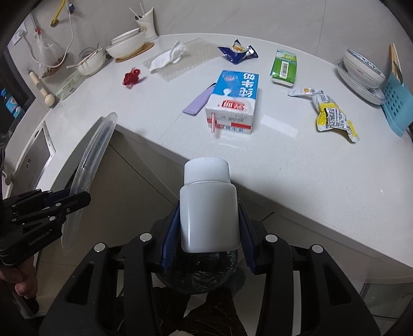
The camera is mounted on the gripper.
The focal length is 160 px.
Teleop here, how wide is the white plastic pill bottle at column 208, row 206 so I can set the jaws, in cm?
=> 4 cm
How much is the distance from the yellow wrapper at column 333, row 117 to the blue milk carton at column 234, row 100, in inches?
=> 7 in
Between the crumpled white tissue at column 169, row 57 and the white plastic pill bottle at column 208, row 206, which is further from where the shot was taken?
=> The crumpled white tissue
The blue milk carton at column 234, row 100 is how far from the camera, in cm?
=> 20 cm
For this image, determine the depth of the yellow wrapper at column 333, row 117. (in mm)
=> 196 mm
